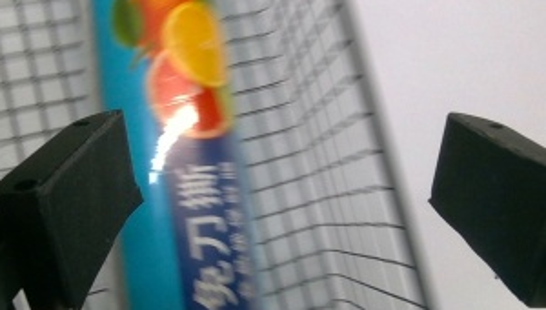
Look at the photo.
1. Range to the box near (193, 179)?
5.4 in.
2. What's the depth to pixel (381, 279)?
8.1 in.
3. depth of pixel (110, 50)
5.7 in.
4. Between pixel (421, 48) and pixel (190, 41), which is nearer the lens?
Pixel (190, 41).
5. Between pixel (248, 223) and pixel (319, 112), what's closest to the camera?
Pixel (248, 223).
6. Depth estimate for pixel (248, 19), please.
8.4 in.
